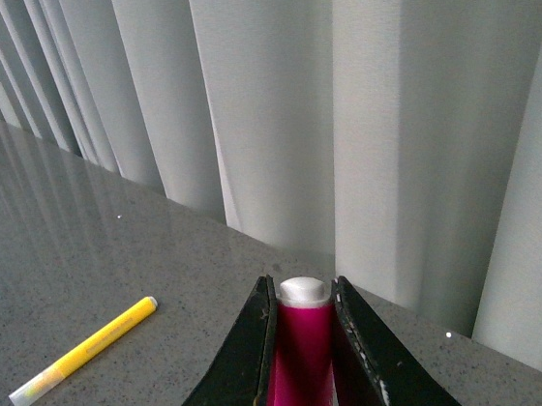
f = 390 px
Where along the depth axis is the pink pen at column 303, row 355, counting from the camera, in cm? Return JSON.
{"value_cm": 8.8}

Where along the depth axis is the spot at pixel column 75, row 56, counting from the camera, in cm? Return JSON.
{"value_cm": 58.6}

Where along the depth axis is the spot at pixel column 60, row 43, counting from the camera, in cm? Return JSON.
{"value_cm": 58.1}

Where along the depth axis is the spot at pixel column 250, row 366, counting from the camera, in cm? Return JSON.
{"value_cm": 6.7}

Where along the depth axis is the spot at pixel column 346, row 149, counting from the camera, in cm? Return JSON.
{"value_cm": 31.8}

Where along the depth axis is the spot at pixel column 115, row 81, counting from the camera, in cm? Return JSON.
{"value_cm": 56.1}

